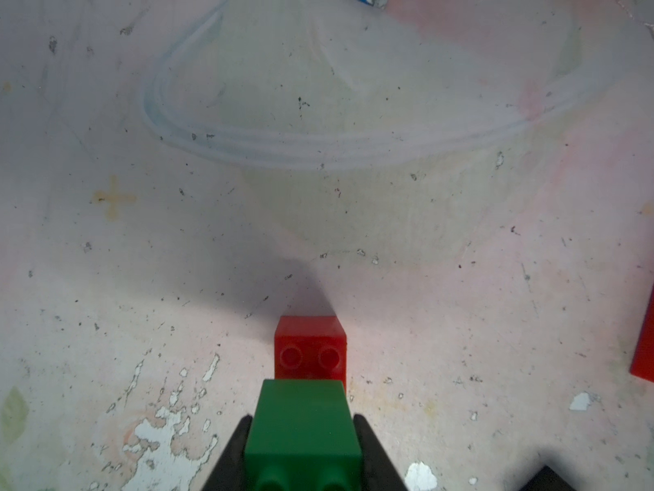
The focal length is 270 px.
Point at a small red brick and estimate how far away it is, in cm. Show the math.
Location: (310, 348)
Opposite edges: (274, 352), (346, 352)
Size in pixels = 346 - 274 = 72 px
Actual size ≈ 3.0 cm
Distance from the camera = focal length × actual size / size in pixels = 270 × 3.0 / 72 = 11.2 cm
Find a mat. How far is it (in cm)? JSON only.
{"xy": [88, 255], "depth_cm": 15.8}
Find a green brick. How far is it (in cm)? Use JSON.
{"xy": [302, 421], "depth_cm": 8.0}
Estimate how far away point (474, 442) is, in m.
0.156
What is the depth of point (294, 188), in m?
0.154
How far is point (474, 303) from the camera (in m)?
0.154
